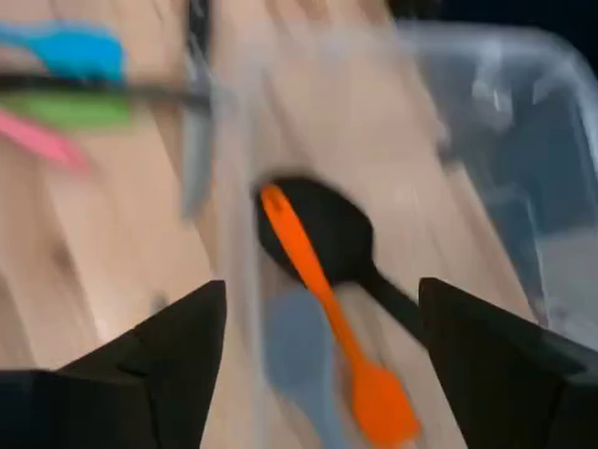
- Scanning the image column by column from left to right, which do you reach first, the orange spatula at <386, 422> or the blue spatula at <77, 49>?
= the blue spatula
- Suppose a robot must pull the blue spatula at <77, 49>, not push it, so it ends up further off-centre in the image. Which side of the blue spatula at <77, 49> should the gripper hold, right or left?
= left
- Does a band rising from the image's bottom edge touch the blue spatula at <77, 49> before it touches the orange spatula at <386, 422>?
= no
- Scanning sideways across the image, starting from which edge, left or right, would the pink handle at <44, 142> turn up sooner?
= left
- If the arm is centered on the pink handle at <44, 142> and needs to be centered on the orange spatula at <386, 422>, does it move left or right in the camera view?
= right
